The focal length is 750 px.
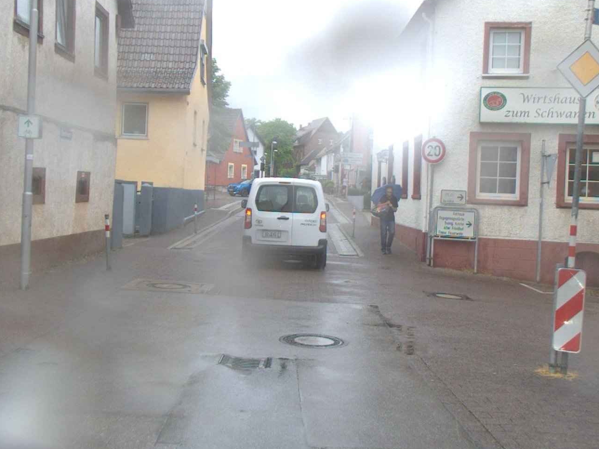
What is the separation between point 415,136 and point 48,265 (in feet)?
37.2

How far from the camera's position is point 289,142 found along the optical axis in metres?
15.1

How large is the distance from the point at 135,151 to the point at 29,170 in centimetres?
1533

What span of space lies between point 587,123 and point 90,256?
11.4 metres

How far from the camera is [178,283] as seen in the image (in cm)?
1222

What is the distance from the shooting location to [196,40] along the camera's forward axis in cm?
2706

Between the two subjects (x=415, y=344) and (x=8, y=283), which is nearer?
(x=415, y=344)

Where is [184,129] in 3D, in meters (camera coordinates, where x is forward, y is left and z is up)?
(25.77, 3.97, 3.11)

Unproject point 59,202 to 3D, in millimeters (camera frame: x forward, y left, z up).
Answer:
(13153, 4231, 371)

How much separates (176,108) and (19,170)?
14748 mm

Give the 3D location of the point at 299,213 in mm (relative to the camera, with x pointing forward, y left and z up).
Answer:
(15062, 7, 214)

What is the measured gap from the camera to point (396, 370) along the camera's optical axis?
24.5 feet

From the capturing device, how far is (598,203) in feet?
56.5

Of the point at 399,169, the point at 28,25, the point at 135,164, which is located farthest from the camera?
the point at 135,164

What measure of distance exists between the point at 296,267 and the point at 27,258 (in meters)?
6.38

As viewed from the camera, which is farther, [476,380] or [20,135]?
[20,135]

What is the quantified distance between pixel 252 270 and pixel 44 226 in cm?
421

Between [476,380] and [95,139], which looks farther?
[95,139]

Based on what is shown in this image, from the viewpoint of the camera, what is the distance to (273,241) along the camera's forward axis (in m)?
15.0

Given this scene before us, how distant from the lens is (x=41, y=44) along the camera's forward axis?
12.0m

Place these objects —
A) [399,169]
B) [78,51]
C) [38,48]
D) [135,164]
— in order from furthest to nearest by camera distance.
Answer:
1. [135,164]
2. [399,169]
3. [78,51]
4. [38,48]

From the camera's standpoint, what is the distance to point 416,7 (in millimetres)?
7336

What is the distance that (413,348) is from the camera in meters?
7.53
